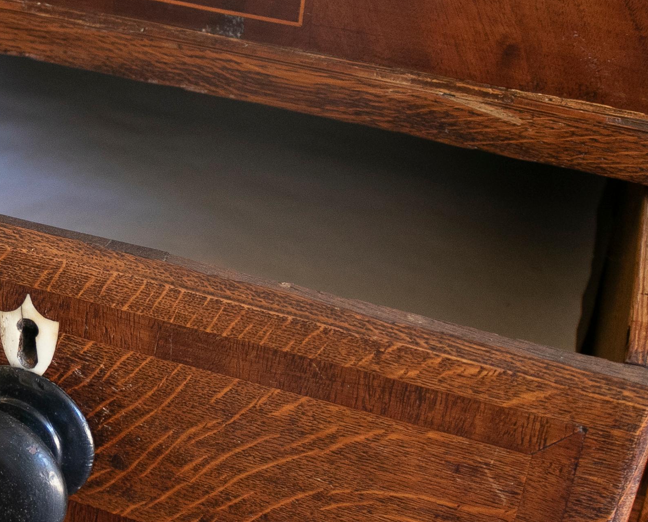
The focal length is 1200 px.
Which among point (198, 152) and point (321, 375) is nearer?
point (321, 375)

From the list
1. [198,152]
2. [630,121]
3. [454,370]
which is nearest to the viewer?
[454,370]

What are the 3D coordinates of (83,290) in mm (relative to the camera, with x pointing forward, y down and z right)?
(343, 9, -70)

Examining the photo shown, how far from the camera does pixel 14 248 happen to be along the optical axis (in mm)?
344

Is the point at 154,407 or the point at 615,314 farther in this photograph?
the point at 615,314

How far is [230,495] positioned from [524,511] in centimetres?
9

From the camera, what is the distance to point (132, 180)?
1.75 ft

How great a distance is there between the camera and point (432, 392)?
12.9 inches

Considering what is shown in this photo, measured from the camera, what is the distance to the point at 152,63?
420mm

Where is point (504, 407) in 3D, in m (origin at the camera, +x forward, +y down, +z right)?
(0.33, 0.04, 0.05)

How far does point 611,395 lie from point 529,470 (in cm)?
3

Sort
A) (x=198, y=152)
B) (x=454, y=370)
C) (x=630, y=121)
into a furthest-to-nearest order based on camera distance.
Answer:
1. (x=198, y=152)
2. (x=630, y=121)
3. (x=454, y=370)

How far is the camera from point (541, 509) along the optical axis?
338 millimetres

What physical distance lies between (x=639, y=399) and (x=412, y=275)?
7.5 inches

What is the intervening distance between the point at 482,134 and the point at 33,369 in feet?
0.54

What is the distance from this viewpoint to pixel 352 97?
408 millimetres

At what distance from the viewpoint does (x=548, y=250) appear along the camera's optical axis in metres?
0.53

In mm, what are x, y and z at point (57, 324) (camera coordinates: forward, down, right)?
(351, 19, -79)

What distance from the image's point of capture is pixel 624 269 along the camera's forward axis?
43cm

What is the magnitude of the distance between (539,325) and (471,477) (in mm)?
145

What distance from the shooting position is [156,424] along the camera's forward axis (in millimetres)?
359

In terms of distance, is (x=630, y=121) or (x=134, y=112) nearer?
(x=630, y=121)

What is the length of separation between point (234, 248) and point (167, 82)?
0.10m
